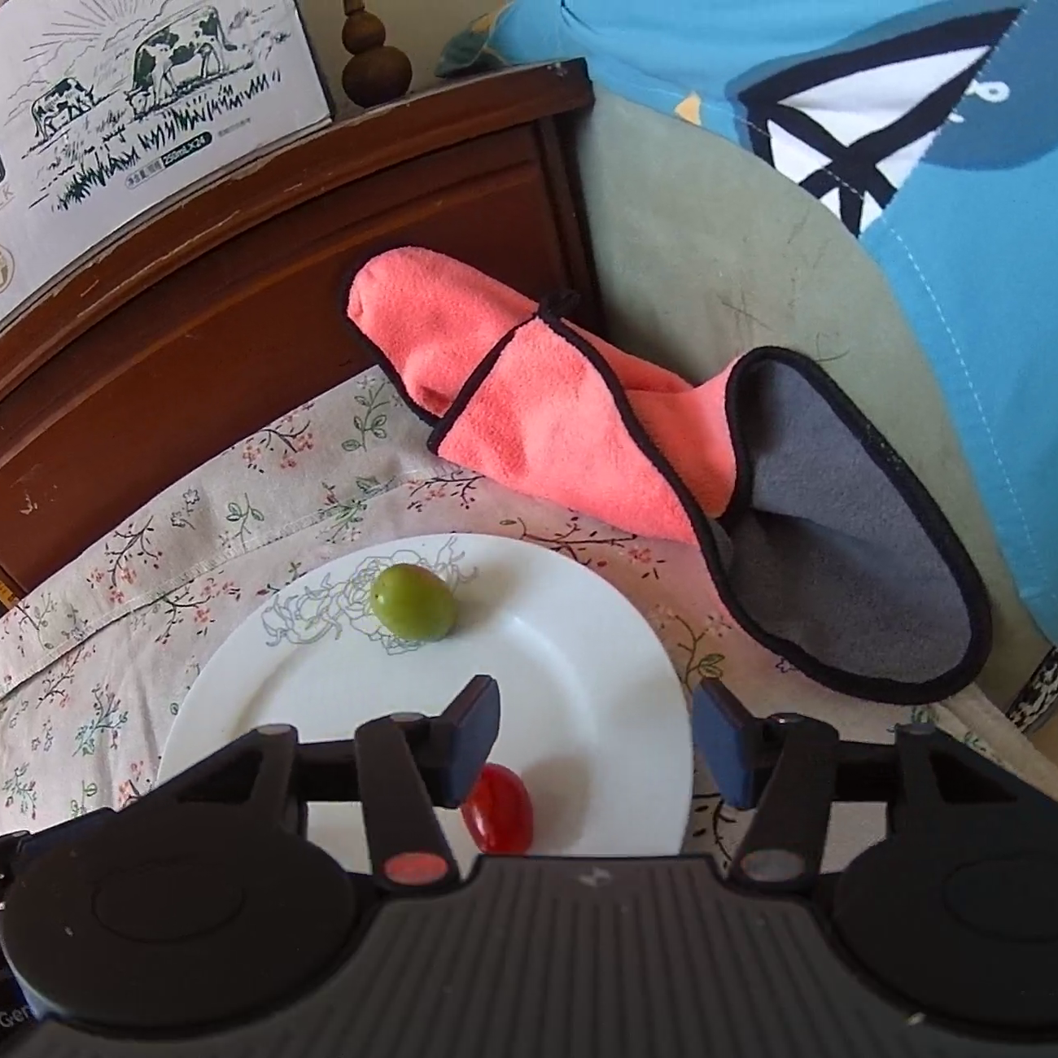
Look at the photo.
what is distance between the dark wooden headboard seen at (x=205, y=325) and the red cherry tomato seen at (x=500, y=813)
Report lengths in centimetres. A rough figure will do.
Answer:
28 cm
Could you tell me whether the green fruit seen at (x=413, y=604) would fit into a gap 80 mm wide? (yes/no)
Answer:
Yes
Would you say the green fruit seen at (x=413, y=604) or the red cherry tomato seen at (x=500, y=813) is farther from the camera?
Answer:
The green fruit
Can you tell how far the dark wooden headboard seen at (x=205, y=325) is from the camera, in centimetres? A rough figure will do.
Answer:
26 cm
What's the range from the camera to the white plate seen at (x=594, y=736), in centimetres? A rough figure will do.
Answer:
19 cm
